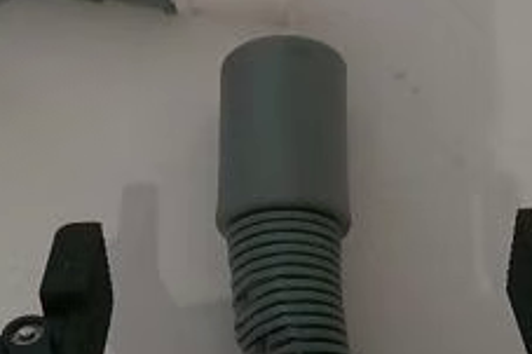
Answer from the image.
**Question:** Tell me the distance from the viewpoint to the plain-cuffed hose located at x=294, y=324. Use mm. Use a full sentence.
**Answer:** The depth of the plain-cuffed hose located at x=294, y=324 is 149 mm.

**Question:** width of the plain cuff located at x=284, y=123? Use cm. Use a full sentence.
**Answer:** The plain cuff located at x=284, y=123 has a width of 2.4 cm.

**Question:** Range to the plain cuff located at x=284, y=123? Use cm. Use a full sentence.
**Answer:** The depth of the plain cuff located at x=284, y=123 is 16.7 cm.

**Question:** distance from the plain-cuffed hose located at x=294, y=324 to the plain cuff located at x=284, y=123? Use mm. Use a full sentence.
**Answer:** The straight-line distance between the plain-cuffed hose located at x=294, y=324 and the plain cuff located at x=284, y=123 is 38 mm.

